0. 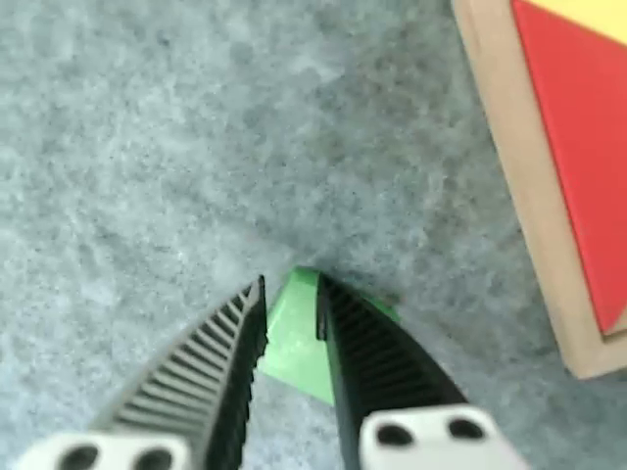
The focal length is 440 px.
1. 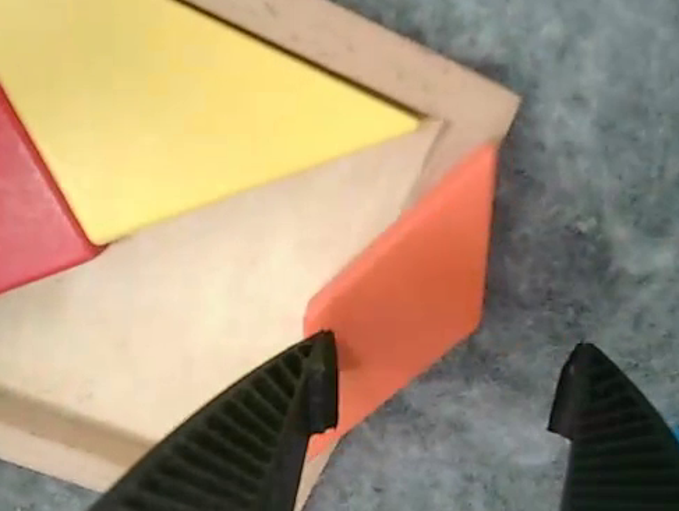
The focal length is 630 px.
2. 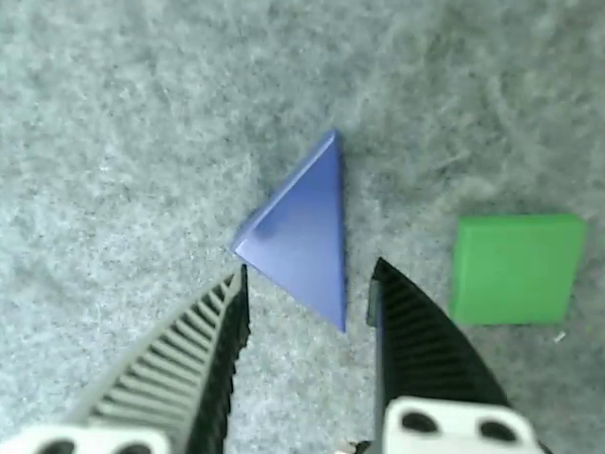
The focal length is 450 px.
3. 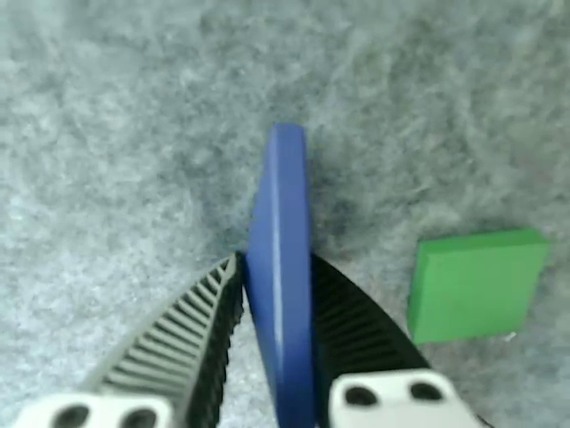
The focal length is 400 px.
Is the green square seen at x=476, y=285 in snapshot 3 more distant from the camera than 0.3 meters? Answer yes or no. No
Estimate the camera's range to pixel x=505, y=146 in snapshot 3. 0.102 meters
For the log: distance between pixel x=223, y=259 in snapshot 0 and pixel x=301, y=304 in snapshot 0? 0.028 meters
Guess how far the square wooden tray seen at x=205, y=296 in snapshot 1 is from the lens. 0.141 meters
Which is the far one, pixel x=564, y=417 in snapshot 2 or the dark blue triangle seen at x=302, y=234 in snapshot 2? Pixel x=564, y=417 in snapshot 2
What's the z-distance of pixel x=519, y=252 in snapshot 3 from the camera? 0.113 meters
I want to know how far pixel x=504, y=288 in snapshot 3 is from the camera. 0.120 meters
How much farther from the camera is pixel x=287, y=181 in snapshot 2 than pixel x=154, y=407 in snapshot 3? 0.064 meters
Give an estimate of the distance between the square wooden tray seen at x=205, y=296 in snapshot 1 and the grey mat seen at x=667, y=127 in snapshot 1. 0.103 meters
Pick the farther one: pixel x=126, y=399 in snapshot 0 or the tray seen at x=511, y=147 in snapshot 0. The tray seen at x=511, y=147 in snapshot 0
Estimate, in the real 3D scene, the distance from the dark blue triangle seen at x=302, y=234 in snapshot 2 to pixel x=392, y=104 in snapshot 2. 0.046 meters
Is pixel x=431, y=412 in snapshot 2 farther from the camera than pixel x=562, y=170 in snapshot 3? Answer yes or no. No
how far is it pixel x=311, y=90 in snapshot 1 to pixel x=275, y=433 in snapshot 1 0.061 meters
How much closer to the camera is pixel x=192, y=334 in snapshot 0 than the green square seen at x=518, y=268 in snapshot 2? 0.040 meters
